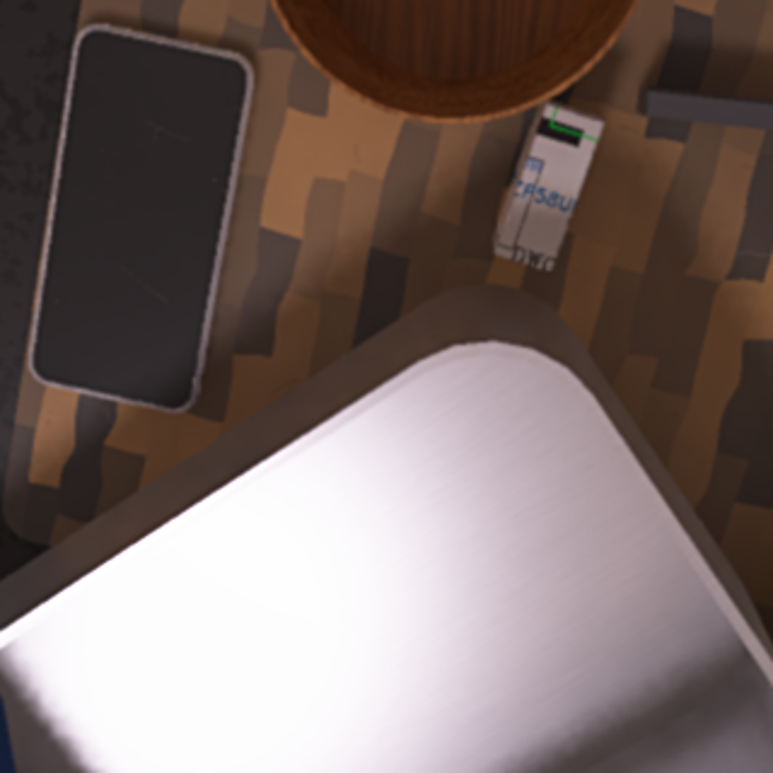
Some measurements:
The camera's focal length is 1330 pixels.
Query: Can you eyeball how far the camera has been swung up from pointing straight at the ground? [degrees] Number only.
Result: 16
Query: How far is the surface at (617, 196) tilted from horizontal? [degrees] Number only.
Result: 0
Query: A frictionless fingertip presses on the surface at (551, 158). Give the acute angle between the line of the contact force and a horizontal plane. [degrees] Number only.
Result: 90
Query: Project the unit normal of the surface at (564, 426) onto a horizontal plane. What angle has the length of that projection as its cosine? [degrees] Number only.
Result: 90
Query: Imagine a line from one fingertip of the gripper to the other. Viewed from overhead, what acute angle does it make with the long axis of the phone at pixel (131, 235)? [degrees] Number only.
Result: 77
